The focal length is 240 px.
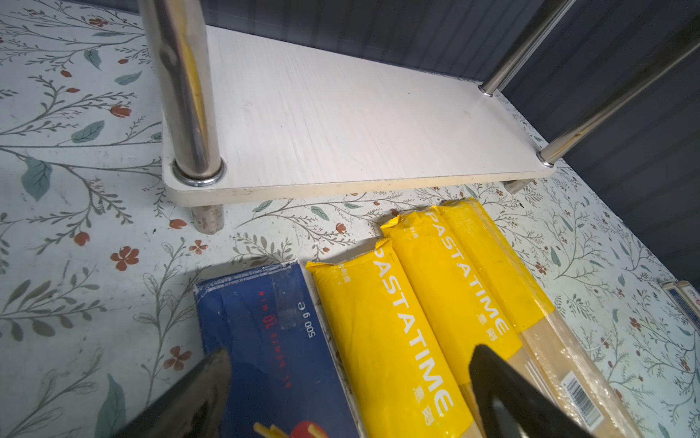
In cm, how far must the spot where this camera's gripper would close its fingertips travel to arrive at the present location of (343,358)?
10.2

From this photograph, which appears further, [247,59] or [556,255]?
[556,255]

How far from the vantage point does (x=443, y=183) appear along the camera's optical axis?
0.884 feet

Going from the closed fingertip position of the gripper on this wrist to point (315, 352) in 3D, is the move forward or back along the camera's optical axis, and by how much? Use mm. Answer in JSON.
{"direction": "forward", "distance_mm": 63}

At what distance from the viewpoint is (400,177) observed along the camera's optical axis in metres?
0.233

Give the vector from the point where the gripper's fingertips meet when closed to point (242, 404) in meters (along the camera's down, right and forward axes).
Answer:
(0.042, -0.057, 0.038)

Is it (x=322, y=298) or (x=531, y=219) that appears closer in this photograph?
(x=322, y=298)

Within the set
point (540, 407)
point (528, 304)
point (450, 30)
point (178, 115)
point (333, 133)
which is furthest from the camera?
point (450, 30)

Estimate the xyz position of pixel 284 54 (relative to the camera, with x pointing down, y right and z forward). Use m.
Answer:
(-0.171, -0.073, 0.272)

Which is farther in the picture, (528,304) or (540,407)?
(528,304)

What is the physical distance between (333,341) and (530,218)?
1.256ft

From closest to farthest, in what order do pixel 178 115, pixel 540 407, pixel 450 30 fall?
pixel 540 407 < pixel 178 115 < pixel 450 30

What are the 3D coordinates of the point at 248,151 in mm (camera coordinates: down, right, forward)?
(-48, -77, 185)

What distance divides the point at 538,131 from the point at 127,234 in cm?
89.9

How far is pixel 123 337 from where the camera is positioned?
0.156 m

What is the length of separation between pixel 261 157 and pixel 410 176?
13.7 cm

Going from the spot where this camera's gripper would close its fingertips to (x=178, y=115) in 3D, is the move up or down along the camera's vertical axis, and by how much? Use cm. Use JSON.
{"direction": "up", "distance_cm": 10.0}

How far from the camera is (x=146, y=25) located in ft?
0.316

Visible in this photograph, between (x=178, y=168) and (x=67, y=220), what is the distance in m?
0.103

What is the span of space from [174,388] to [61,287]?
160 millimetres

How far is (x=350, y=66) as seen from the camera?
0.314 metres

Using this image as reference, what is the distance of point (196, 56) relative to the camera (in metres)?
0.108

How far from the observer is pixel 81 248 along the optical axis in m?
0.172

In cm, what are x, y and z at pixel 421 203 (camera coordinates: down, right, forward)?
(-1.9, 9.4, 32.6)

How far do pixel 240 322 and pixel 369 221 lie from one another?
0.548ft

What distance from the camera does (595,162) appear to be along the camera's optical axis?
602 millimetres

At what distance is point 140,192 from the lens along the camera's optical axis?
0.206 metres
